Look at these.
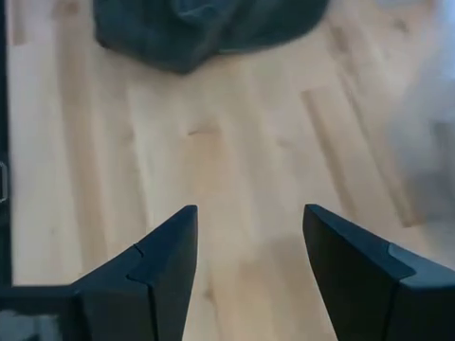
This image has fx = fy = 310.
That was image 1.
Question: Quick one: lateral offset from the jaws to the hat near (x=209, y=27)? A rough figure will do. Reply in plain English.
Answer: It's 3 centimeters left.

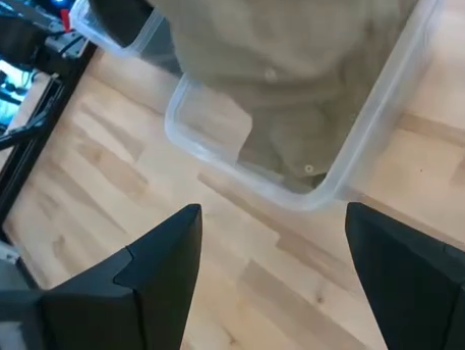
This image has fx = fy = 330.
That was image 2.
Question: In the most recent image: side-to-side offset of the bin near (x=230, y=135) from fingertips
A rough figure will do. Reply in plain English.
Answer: My estimate is 4 centimeters left.

